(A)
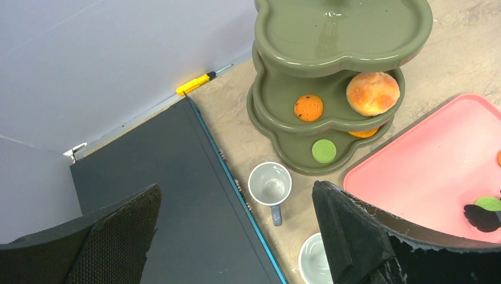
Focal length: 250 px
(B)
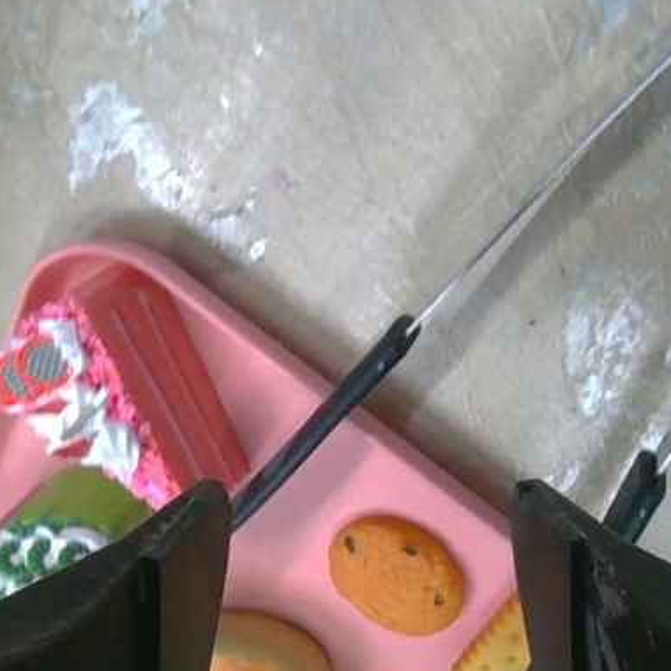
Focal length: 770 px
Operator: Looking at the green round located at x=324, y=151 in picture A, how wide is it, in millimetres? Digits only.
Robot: 45
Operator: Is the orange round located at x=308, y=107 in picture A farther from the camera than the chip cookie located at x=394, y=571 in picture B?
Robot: yes
